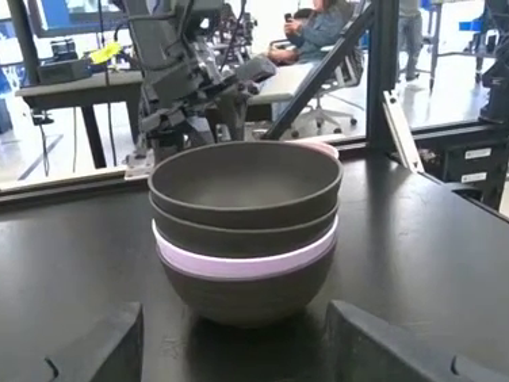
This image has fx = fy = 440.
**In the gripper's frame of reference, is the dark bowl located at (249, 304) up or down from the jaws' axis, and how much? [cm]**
Go 9.2 cm down.

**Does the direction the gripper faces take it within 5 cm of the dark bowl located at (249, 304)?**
no

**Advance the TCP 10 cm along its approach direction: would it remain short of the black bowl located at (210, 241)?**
yes

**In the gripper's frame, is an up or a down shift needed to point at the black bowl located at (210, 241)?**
It's down in the gripper's frame.

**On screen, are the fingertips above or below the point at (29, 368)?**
The fingertips appear above the point at (29, 368) in the photo.

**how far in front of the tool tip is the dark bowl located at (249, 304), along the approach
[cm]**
Still 19.1 cm.

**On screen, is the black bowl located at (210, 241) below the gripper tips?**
No.

